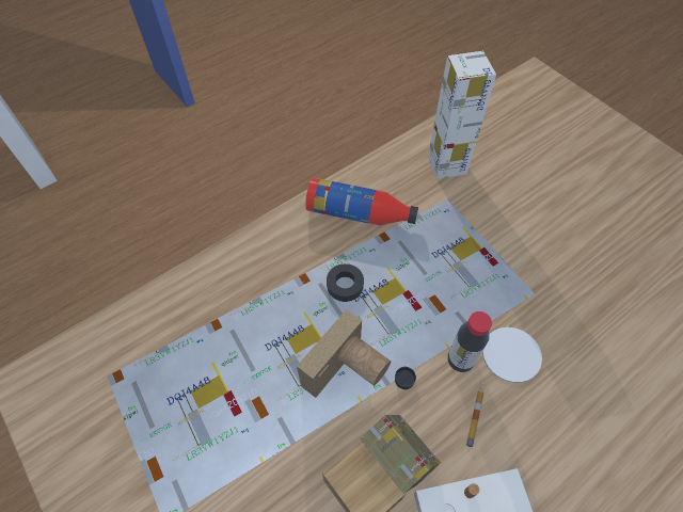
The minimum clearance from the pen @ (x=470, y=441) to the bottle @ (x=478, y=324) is 2.4 centimetres.
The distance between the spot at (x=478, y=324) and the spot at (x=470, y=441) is 17.3 centimetres.
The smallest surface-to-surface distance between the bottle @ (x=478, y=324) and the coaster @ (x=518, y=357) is 1.3 centimetres.
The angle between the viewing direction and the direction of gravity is 32 degrees.
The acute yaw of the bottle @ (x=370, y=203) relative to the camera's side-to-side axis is 15 degrees.
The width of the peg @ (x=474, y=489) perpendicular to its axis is 1.3 centimetres.
